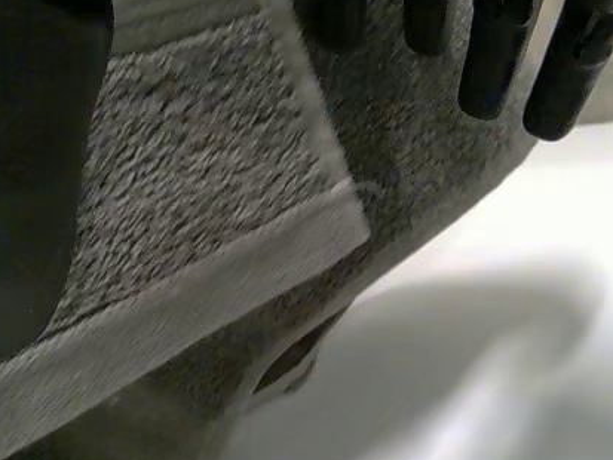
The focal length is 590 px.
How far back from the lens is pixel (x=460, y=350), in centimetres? 27.2 centimetres
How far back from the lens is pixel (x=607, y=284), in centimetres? 29.5 centimetres
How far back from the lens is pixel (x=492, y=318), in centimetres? 29.2 centimetres
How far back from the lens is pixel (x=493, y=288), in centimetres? 32.0 centimetres
